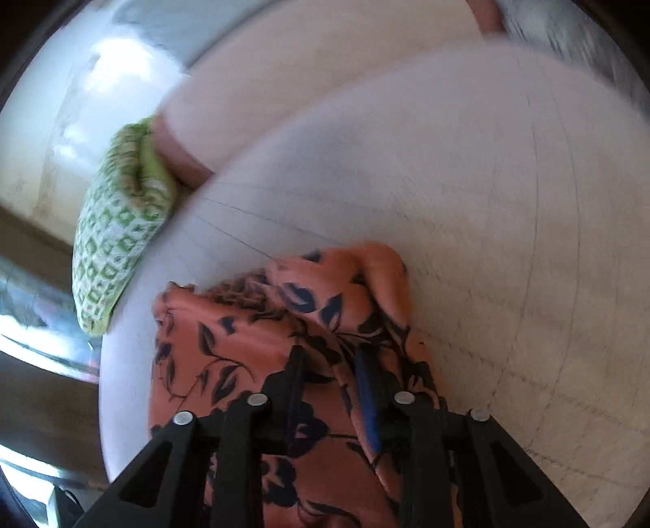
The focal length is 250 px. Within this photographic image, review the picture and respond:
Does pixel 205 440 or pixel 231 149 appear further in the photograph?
pixel 231 149

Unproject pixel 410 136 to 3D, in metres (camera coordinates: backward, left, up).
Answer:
(-0.204, -0.082, 0.139)

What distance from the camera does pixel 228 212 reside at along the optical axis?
321 millimetres

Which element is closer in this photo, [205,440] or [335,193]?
[205,440]

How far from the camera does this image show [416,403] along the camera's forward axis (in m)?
0.07

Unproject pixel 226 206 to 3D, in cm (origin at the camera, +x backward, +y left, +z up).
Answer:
(-33.3, 14.6, 10.7)

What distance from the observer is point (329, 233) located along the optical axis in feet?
0.68

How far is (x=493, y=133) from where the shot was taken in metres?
0.16

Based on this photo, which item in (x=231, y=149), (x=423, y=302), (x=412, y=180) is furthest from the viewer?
(x=231, y=149)

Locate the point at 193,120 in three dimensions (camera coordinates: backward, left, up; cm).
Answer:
(-36.7, 26.3, 31.6)

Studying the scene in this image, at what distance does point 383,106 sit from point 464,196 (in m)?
0.17

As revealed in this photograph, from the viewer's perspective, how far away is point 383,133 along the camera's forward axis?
223 millimetres

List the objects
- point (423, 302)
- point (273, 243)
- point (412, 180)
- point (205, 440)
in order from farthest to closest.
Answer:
point (273, 243) > point (412, 180) > point (423, 302) > point (205, 440)

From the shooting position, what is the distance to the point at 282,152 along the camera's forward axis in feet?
1.03

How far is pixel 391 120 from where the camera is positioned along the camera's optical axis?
0.23 meters

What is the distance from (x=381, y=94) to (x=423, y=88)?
0.06m

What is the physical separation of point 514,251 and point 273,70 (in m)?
0.44

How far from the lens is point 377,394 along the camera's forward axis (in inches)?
3.22

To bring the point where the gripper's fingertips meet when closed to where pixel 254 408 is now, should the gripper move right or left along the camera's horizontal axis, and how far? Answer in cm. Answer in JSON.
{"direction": "left", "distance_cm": 2.5}

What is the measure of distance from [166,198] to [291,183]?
31.7 centimetres

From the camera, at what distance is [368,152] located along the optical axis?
0.735ft

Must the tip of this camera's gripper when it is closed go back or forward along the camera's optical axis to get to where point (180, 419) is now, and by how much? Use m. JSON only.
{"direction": "back", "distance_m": 0.065}

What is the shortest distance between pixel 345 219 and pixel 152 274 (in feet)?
1.34

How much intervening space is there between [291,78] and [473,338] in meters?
0.45

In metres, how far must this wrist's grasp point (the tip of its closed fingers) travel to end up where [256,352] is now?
0.05

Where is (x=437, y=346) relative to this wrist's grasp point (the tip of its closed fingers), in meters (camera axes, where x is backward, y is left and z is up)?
(-0.004, -0.064, -0.003)

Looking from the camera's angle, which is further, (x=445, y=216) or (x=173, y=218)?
(x=173, y=218)
